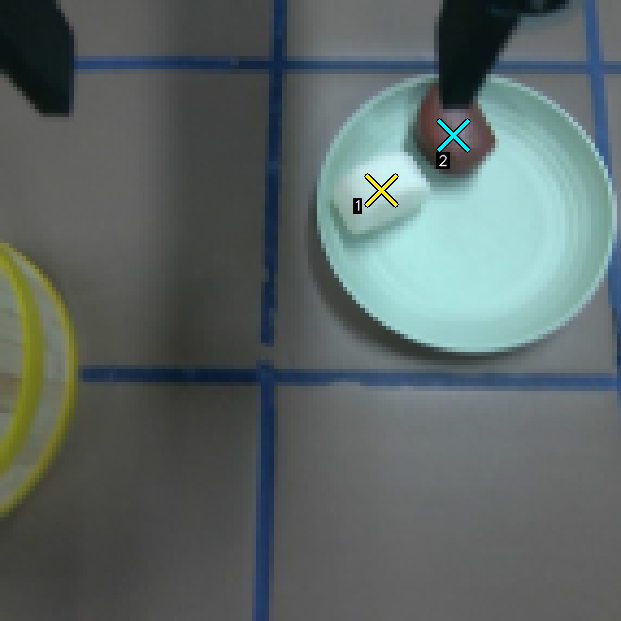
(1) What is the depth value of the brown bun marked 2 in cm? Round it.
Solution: 40 cm.
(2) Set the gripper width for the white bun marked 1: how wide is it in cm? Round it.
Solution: 6 cm.
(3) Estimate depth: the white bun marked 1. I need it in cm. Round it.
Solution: 39 cm.
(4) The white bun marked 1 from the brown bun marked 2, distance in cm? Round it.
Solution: 6 cm.
